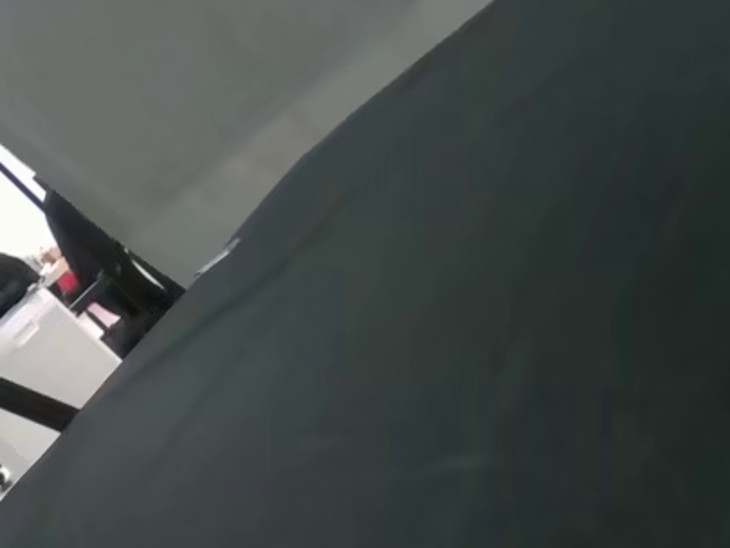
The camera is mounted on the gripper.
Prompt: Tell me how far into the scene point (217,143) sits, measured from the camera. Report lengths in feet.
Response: 7.6ft.

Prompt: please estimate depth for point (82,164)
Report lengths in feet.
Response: 8.3ft.

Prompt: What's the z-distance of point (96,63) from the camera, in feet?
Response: 7.3ft.

